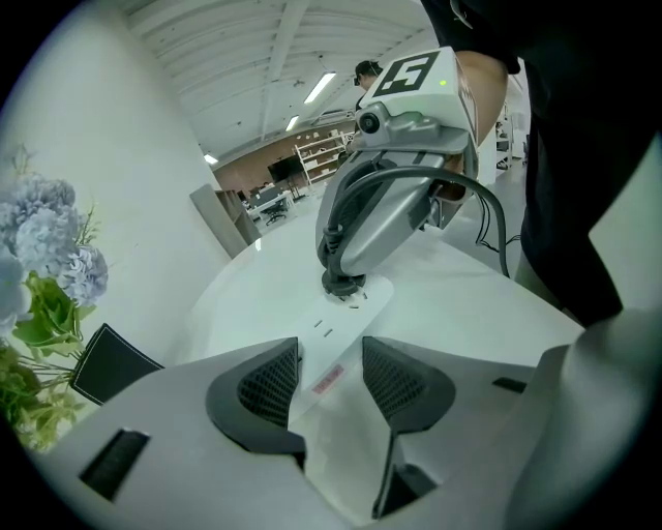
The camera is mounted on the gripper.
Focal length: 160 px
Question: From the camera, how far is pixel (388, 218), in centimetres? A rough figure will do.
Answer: 9 centimetres

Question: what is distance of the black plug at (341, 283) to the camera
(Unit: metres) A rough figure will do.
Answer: 0.12 metres

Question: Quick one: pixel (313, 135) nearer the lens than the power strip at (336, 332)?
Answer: no

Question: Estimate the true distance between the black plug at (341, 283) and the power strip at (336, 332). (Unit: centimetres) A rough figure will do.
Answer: 4 centimetres

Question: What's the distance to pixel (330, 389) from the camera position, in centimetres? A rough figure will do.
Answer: 11 centimetres

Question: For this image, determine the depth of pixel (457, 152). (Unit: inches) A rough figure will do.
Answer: 3 inches

